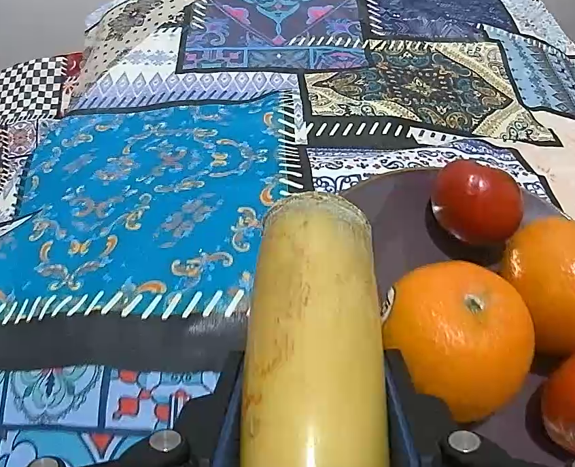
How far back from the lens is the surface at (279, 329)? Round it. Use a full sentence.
The range from the camera to the surface at (279, 329) is 10 cm.
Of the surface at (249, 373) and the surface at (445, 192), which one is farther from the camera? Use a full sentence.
From the camera's viewpoint, the farther of the surface at (445, 192) and the surface at (249, 373) is the surface at (445, 192).
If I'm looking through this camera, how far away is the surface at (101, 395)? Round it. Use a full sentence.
The image puts the surface at (101, 395) at a depth of 16 cm.
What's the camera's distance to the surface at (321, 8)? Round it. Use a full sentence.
The camera sees the surface at (321, 8) at a depth of 44 cm.
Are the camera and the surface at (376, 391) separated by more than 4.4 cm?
yep
